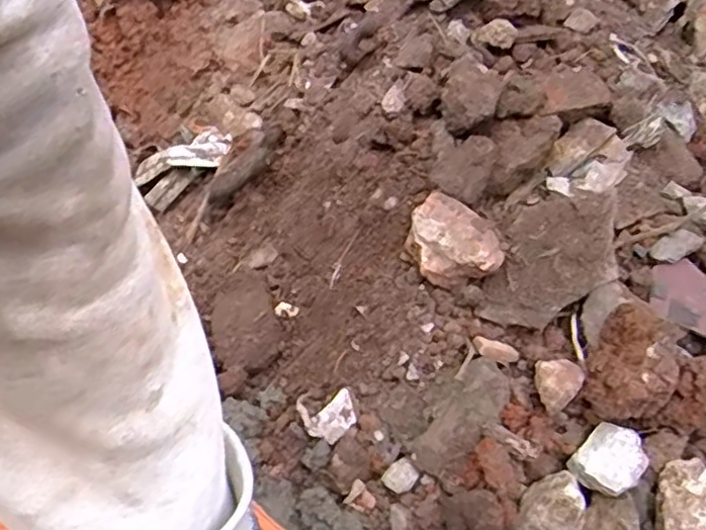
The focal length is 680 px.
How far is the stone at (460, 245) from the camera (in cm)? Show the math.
Edge pixels: (416, 206), (487, 275)
Actual span ≈ 8.1 cm
Span in the image = √((487 − 416)² + (275 − 206)²) = 99 px
Distance = focal length × actual span / span in the image = 680 × 8.1 / 99 = 55.6 cm
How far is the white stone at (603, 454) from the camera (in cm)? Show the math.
Edge pixels: (636, 431), (589, 488)
Actual span ≈ 5.2 cm
Span in the image = √((636 − 589)² + (488 − 431)²) = 74 px
Distance = focal length × actual span / span in the image = 680 × 5.2 / 74 = 47.8 cm
